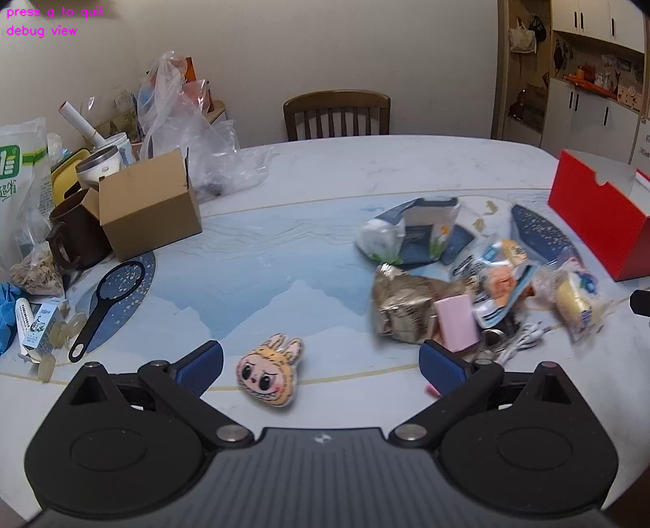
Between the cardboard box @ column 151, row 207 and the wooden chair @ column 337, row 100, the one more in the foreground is the cardboard box.
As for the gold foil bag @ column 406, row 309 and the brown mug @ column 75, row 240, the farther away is the brown mug.
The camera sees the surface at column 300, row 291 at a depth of 12.4 inches.
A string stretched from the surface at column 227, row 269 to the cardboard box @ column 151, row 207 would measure 5.7 inches.
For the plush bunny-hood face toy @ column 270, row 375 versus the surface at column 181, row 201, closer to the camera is the plush bunny-hood face toy @ column 270, row 375.
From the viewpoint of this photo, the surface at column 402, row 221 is 11.3 inches away.
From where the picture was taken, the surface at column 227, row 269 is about 13.8 inches away.
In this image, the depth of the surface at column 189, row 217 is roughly 15.5 inches.
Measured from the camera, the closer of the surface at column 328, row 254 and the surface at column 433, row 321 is the surface at column 433, row 321.
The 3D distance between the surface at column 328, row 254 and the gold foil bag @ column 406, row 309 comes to 5.7 inches.
